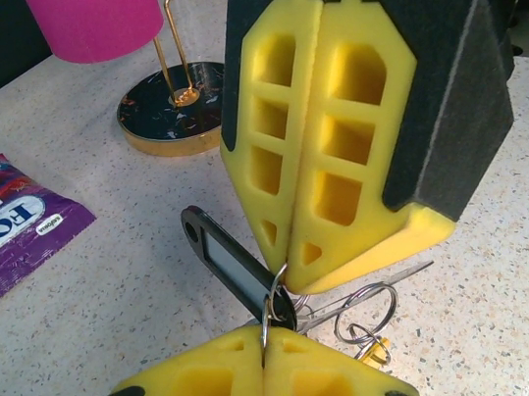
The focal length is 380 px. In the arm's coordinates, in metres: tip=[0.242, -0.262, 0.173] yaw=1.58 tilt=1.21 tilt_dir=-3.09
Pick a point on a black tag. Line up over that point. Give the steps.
Black tag: pixel (225, 254)
Going straight down, the gripper lands: below the image
Error right in the image ≈ -0.011 m
Error up in the image ≈ 0.026 m
Image right, in the arm's axes = (cos(yaw), sin(yaw)) = (cos(1.58), sin(1.58)) = (-0.009, 1.000)
Image up, in the arm's axes = (-sin(yaw), cos(yaw)) = (-1.000, -0.009)
Move = error right × image right + error up × image up = -0.011 × (-0.009, 1.000) + 0.026 × (-1.000, -0.009) = (-0.026, -0.011) m
Target = tip + move = (0.242, -0.262) + (-0.026, -0.011) = (0.216, -0.273) m
Length of the move = √((-0.026)² + (-0.011)²) = 0.028 m
Lined up before moving (within 0.02 m)? 0.028 ≥ 0.02, so no
